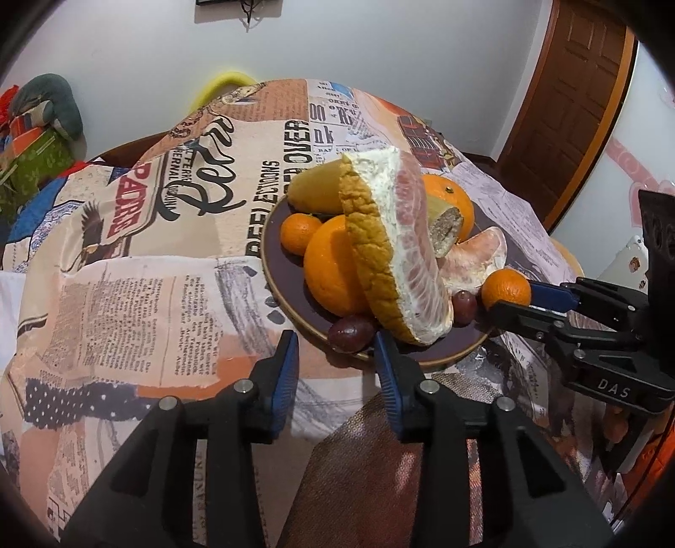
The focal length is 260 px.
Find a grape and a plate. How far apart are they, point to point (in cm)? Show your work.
Grape: pixel (351, 333), depth ~ 12.7 cm
Plate: pixel (270, 236), depth ~ 17.8 cm
Gap across the image ~ 7.8 cm
Depth gap = 17.8 - 12.7 = 5.1 cm
Total distance = sqrt(gap across the image**2 + depth gap**2) = sqrt(7.8**2 + 5.1**2) = 9.3 cm
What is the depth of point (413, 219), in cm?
11.0
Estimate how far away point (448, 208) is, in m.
0.13
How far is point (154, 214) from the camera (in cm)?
18.9
